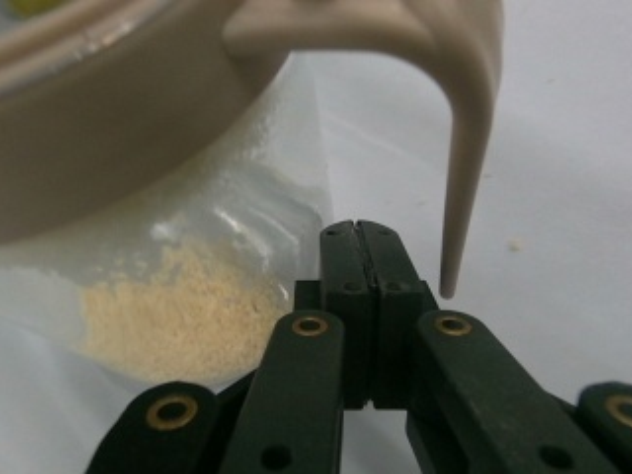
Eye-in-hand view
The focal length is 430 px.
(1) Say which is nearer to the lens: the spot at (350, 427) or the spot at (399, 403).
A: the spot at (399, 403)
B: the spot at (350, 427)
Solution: A
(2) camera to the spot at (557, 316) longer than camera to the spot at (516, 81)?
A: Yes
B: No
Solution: B
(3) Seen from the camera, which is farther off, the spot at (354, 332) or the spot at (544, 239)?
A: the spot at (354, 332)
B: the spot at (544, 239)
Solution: B
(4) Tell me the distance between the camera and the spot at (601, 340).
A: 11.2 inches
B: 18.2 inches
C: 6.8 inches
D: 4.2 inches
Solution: D
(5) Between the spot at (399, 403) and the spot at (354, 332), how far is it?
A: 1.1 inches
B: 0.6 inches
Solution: B
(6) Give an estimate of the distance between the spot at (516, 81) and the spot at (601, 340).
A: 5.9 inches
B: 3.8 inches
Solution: B
